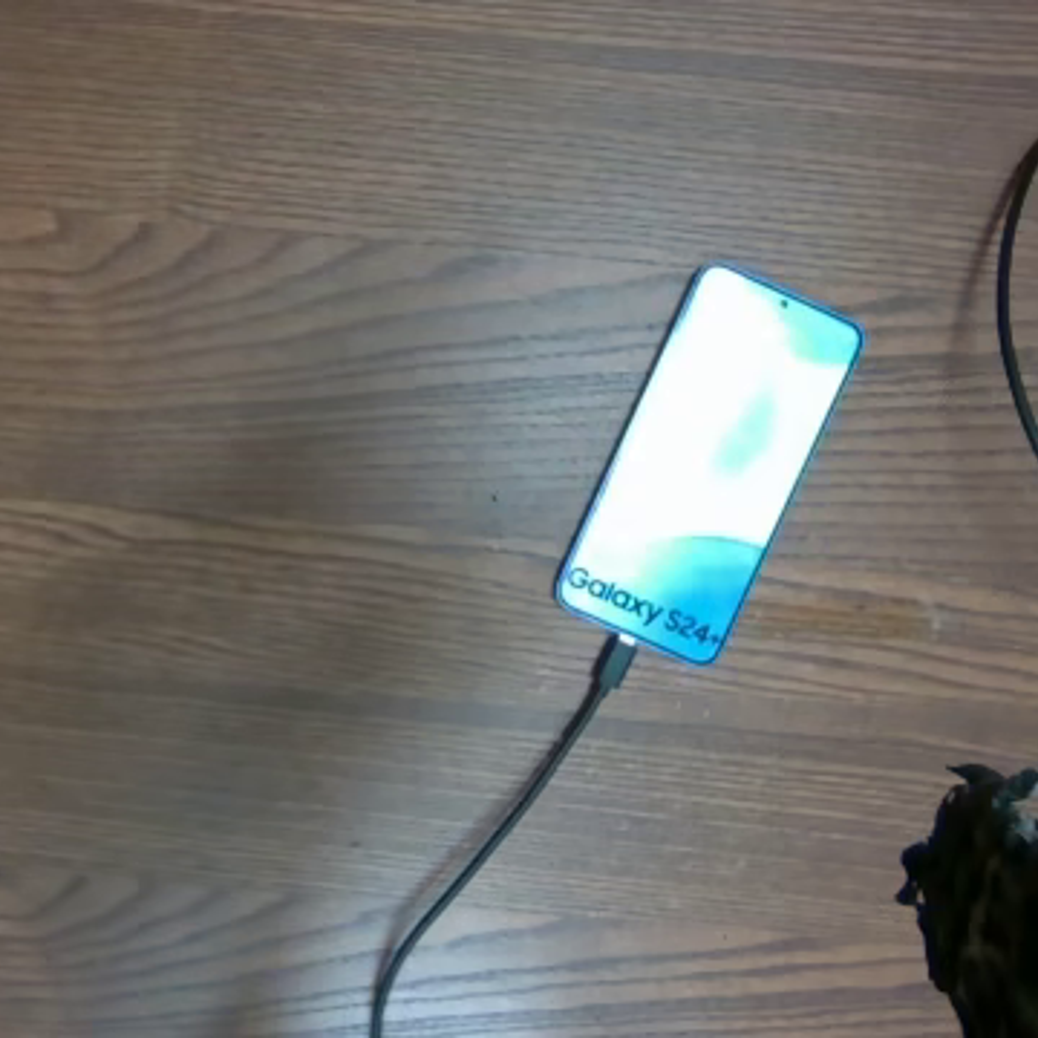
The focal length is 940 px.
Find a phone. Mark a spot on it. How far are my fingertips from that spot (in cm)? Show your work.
Where the fingertips would meet: pixel (408, 852), depth ≈ 9.5 cm
Phone: pixel (751, 373), depth ≈ 38.9 cm
Ahead = object depth - fingertip depth = 38.9 - 9.5 = 29.4 cm
Right of the fingertips ≈ 14.0 cm
Down from the fingertips ≈ -9.5 cm
Straight-line distance = sqrt(ahead^2 + right^2 + down^2) = sqrt(29.4^2 + 14.0^2 + (-9.5)^2) = 33.9 cm
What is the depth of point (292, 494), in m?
0.400
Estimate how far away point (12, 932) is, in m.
0.411
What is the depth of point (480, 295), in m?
0.396
